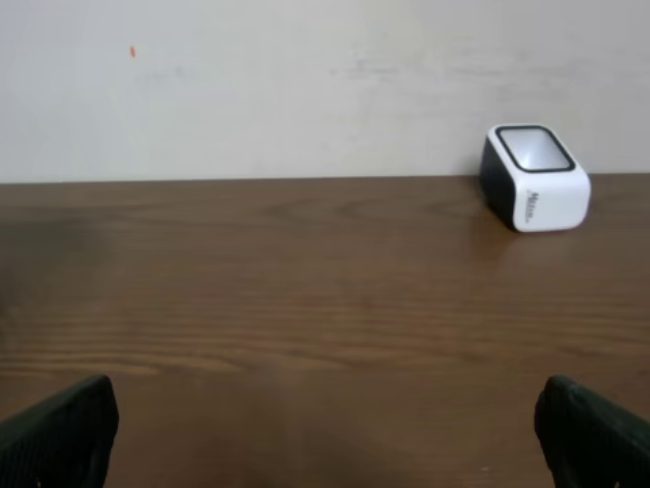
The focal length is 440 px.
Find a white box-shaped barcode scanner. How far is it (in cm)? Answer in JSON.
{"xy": [534, 180], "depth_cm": 45.1}
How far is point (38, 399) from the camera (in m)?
0.29
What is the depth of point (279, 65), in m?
0.52
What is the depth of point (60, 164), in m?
0.56
